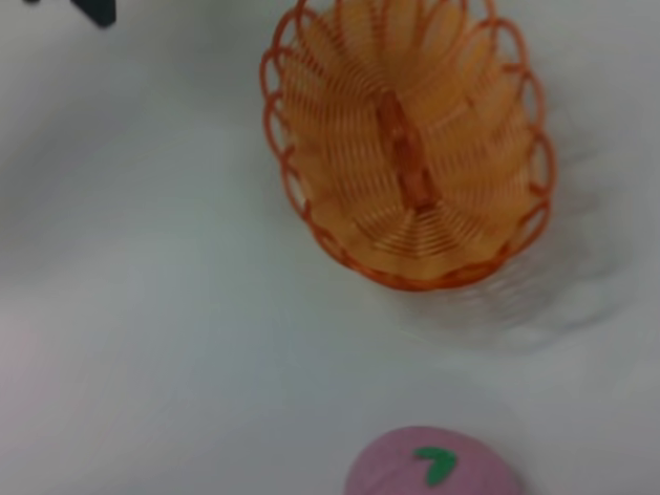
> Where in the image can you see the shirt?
not visible
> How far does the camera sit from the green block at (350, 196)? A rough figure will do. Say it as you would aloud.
not in the image
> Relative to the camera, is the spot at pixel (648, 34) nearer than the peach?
no
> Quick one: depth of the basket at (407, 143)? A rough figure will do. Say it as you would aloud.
thirteen inches
